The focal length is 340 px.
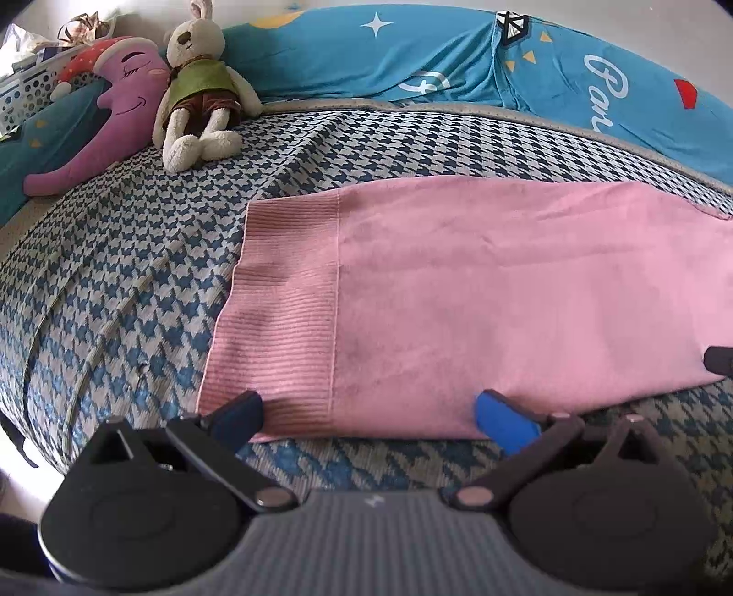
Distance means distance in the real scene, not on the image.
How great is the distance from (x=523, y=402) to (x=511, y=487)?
0.303 feet

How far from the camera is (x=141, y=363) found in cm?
17.1

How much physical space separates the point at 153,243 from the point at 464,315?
0.26 metres

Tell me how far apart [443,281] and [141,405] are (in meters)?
0.19

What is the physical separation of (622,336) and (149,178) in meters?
0.50

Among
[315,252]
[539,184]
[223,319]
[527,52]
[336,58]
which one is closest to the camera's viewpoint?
[223,319]

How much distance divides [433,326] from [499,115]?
386 millimetres

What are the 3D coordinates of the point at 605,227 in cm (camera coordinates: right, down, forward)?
(18.5, -6.8, 22.1)

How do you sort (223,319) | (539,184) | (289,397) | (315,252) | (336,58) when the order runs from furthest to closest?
(336,58) > (539,184) > (315,252) > (223,319) > (289,397)

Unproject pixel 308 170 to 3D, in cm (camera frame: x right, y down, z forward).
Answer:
(-6.2, -13.6, 30.4)

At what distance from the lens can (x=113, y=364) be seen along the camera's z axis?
17.1cm

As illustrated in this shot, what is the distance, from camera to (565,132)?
380 mm

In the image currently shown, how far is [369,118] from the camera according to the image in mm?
395

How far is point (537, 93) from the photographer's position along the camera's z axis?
14.96 inches

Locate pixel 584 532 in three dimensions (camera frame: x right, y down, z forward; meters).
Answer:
(0.037, 0.038, 0.042)

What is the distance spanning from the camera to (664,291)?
0.594 feet

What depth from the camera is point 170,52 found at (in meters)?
0.36

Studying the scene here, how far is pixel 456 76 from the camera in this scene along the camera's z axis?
39.7cm

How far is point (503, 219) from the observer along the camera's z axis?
0.758ft

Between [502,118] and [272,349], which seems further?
[502,118]

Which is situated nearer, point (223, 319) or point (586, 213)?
point (223, 319)

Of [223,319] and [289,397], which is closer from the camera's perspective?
[289,397]

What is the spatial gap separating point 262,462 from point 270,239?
0.15m
